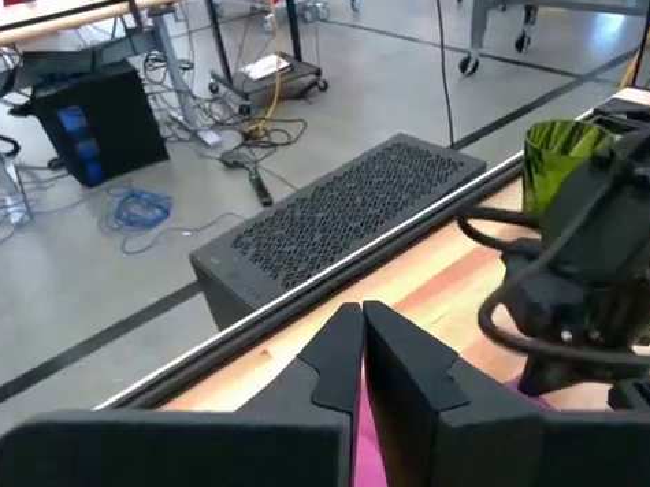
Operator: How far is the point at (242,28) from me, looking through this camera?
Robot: 3.74m
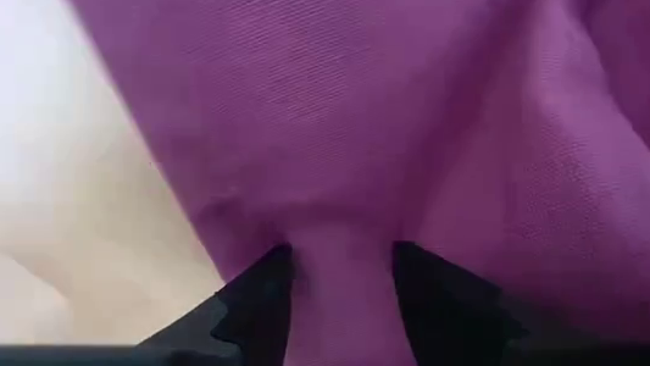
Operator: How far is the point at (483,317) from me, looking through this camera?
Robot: 0.06m
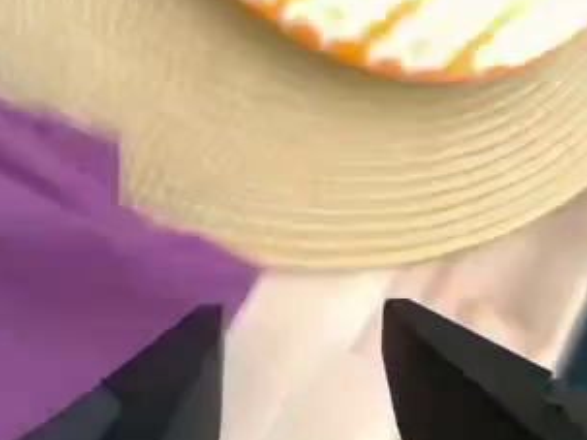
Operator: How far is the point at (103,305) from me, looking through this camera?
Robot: 0.18m
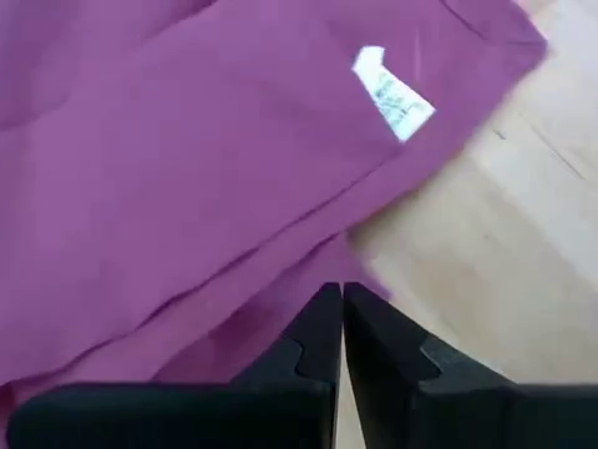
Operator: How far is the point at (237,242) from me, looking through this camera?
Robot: 0.14m
